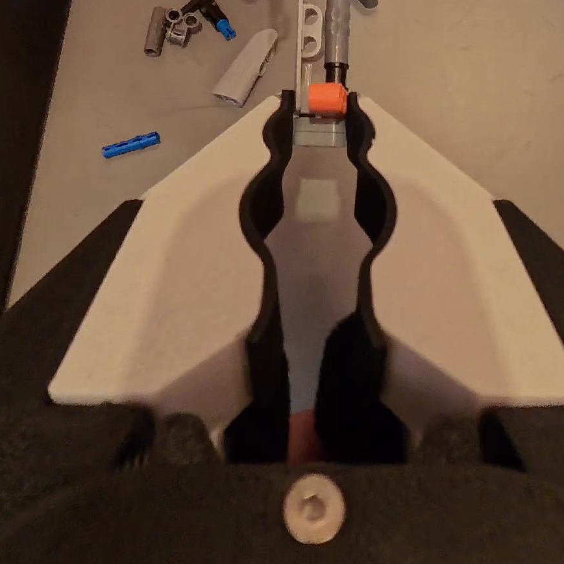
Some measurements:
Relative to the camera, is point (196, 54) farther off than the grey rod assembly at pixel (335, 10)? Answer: Yes.
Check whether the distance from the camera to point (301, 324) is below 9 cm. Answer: No.
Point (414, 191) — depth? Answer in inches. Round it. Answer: Maybe 4 in.
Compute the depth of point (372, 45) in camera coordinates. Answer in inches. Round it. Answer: About 8 in from the camera.
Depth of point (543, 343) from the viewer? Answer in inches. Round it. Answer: Estimated at 3 in.
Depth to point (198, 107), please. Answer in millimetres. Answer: Its depth is about 223 mm.
